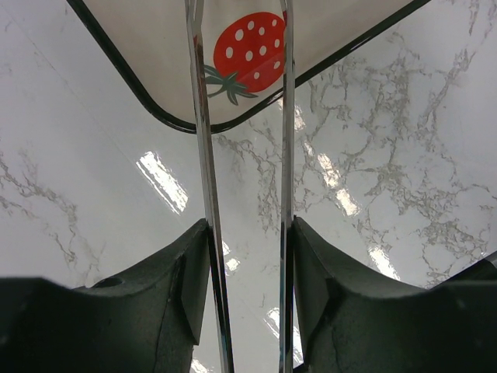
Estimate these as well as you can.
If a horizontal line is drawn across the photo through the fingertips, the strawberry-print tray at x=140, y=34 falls above it.
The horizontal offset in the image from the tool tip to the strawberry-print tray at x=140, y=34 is 0.066 m left.
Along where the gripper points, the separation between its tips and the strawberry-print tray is 0.109 m.
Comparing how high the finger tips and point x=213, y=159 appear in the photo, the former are lower.
